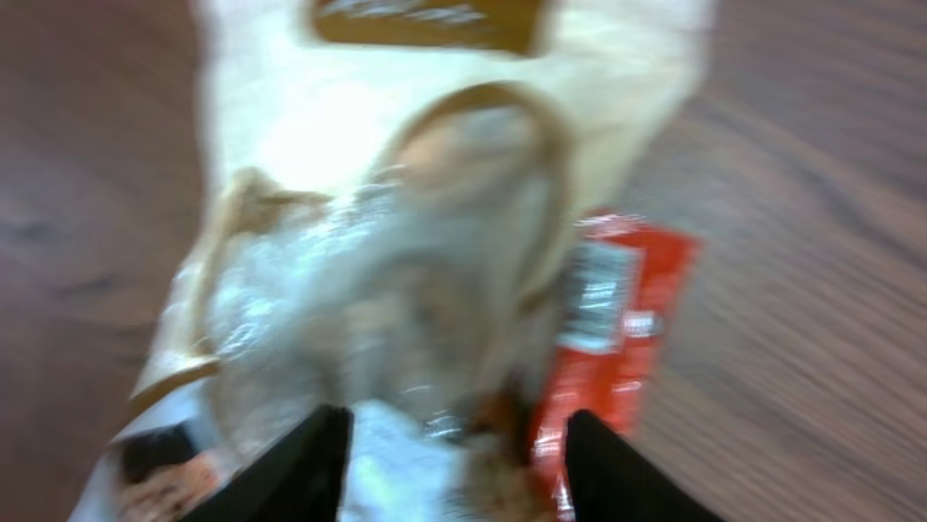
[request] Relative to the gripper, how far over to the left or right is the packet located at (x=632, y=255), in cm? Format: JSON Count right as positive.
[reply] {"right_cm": 5.2}
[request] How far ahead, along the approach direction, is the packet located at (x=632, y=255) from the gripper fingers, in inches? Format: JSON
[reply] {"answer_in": 2.3}
